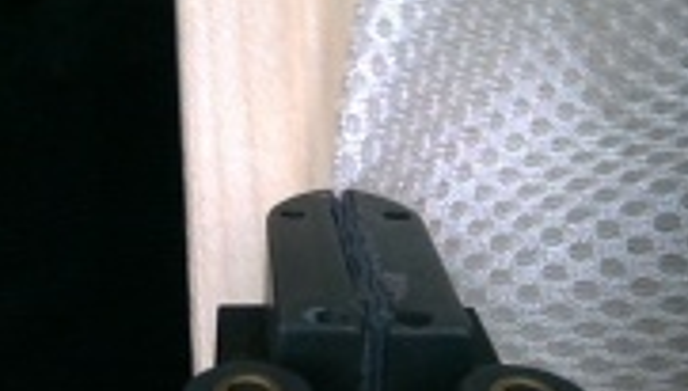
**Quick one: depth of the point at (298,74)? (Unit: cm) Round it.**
~13 centimeters

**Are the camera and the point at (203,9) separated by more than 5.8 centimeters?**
yes

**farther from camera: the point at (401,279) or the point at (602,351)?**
the point at (602,351)

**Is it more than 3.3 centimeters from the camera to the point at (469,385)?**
yes

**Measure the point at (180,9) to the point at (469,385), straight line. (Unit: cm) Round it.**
~8 centimeters

